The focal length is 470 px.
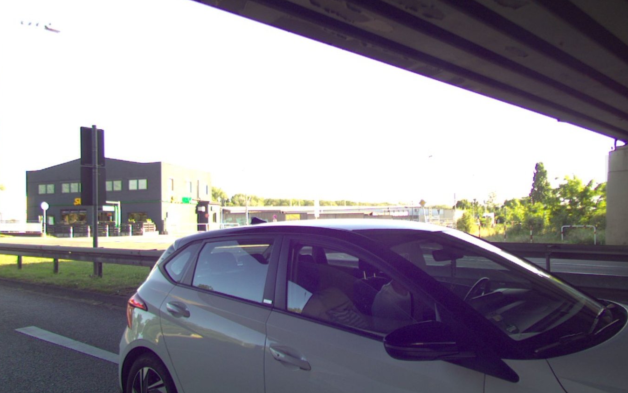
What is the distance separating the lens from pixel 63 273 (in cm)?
1180

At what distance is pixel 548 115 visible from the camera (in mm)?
16424

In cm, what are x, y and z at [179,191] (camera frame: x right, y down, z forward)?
(-1486, -55, 5100)

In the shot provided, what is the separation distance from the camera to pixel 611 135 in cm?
2044

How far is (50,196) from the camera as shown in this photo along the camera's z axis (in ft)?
170

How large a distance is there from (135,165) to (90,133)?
3999 centimetres

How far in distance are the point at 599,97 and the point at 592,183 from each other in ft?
132

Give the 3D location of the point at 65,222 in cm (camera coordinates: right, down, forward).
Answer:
(-3096, 321, 5735)

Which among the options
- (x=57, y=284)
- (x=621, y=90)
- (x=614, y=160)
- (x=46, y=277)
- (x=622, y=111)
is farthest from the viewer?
(x=614, y=160)

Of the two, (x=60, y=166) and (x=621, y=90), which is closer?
(x=621, y=90)

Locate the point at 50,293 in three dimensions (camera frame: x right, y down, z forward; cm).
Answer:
(-533, 191, 930)

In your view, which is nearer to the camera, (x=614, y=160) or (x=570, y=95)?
(x=570, y=95)

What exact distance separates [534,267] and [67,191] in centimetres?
5632

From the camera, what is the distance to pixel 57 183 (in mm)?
51368

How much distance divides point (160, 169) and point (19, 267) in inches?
1386

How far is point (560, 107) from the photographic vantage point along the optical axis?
1676cm

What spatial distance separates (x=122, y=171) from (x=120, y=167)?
0.49m

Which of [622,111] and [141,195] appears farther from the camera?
[141,195]

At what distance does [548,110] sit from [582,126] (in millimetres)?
3714

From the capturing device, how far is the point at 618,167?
21.6 metres

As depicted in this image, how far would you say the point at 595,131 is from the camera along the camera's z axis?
19558 millimetres

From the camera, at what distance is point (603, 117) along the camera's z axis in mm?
17045

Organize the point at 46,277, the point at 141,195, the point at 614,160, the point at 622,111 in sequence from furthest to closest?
the point at 141,195
the point at 614,160
the point at 622,111
the point at 46,277
